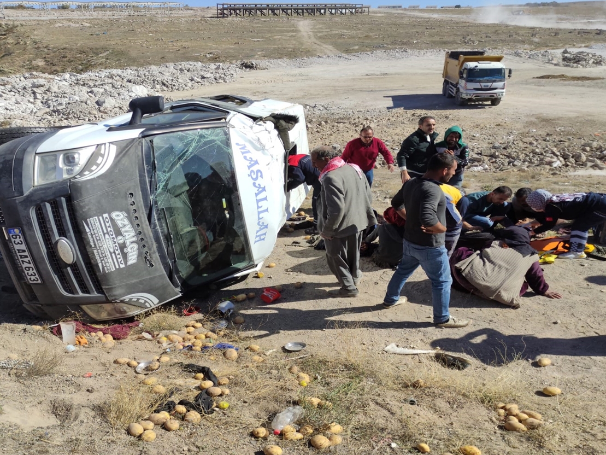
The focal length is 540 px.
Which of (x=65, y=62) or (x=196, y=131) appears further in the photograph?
(x=65, y=62)

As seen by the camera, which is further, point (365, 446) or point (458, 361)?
point (458, 361)

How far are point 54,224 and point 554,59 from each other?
38285 millimetres

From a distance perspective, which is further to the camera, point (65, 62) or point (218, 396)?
point (65, 62)

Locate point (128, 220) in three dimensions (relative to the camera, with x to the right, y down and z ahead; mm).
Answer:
(-1617, -68, 5040)

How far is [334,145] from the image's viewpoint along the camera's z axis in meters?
14.0

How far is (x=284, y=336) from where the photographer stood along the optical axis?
5583 mm

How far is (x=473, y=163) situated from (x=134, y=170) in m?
9.69

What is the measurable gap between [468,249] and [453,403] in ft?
8.77

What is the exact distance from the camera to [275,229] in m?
6.01

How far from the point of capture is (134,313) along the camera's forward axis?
537 centimetres

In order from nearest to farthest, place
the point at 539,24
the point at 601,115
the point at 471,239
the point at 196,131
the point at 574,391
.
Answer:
the point at 574,391
the point at 196,131
the point at 471,239
the point at 601,115
the point at 539,24

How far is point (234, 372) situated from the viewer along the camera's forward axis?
4.69 m

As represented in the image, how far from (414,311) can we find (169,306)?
2710 mm

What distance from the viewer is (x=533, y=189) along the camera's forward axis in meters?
10.2

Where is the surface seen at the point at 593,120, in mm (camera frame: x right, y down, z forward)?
(9440, -3494, 17776)

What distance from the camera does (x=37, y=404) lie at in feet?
13.3

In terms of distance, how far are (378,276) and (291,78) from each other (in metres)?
25.4

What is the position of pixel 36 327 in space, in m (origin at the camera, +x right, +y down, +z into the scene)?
(-2.65, 1.00, 5.41)

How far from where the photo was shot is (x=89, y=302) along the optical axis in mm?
5109

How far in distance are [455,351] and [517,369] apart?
0.58m

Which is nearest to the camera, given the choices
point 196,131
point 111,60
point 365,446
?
point 365,446

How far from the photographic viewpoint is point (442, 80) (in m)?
30.0
